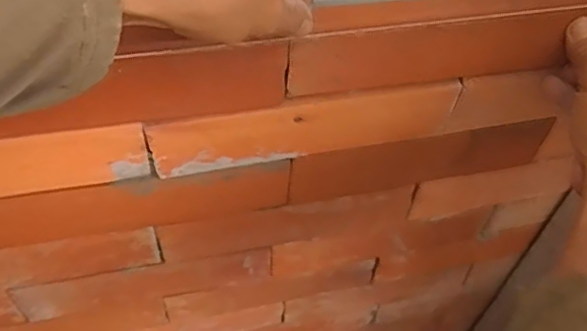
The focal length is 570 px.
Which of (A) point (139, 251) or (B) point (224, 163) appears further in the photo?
(A) point (139, 251)

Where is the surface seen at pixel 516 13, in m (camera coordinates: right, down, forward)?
(0.146, -0.099, 0.372)

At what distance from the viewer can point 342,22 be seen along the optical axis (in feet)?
1.155

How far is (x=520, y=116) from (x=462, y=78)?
84 mm

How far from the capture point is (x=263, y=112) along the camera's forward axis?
394 millimetres

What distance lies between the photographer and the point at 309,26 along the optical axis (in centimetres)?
33.6

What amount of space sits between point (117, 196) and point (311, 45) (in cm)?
18.8

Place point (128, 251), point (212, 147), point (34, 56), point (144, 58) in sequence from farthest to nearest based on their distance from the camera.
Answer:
point (128, 251), point (212, 147), point (144, 58), point (34, 56)

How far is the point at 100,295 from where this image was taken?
1.761ft

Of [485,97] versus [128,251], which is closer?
[485,97]

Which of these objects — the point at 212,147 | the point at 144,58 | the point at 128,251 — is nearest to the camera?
the point at 144,58

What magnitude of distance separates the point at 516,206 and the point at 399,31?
0.309 meters

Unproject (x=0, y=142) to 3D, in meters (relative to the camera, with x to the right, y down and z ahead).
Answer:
(-0.181, -0.014, 0.357)

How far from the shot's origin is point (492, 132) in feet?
1.577

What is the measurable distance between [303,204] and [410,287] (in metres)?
0.258

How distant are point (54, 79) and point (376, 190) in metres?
0.315

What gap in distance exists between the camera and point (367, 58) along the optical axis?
37.9 centimetres

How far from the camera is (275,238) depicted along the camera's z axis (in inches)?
20.93

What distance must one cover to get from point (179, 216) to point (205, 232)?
0.035m

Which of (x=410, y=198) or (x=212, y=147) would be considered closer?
(x=212, y=147)

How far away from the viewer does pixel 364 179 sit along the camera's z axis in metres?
0.492

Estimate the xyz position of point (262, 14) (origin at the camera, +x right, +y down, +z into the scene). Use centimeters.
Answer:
(-1.5, -7.2, 27.6)

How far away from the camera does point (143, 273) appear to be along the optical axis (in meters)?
0.527
